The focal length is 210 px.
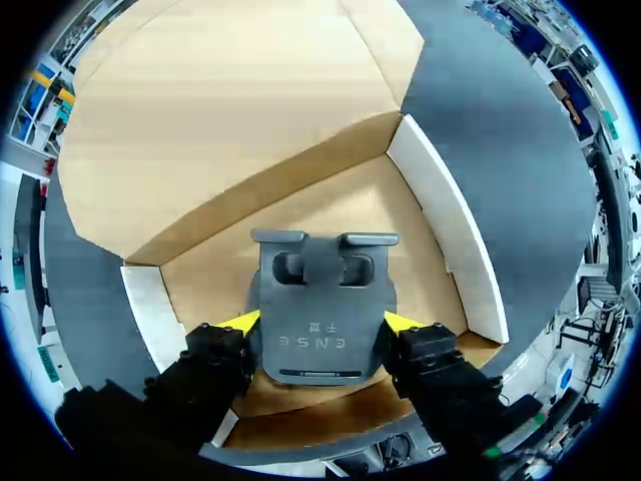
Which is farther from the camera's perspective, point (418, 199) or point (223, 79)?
point (418, 199)

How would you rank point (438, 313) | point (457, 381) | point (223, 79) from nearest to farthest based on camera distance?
point (457, 381)
point (223, 79)
point (438, 313)

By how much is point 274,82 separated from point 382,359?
0.141 m

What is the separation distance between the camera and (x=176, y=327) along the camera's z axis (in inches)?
4.64

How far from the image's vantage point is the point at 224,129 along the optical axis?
0.263 ft

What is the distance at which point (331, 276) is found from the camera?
9.4 cm

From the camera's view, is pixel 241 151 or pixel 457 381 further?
pixel 241 151

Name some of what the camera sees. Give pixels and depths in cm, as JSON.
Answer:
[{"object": "phone stand", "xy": [318, 291], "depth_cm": 9.4}]

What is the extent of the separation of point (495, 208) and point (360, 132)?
12.4cm

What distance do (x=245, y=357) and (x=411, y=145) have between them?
12.9 centimetres

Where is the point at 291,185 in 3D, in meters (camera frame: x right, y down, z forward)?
(-0.017, -0.028, 0.116)

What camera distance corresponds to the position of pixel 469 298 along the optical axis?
4.01 inches

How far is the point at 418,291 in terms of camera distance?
0.384ft

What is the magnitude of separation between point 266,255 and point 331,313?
0.040 m

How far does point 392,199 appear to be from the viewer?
123mm

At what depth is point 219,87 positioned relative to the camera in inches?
2.83

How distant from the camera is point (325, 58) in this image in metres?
0.074

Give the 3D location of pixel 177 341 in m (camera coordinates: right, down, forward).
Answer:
(-0.104, 0.076, 0.112)
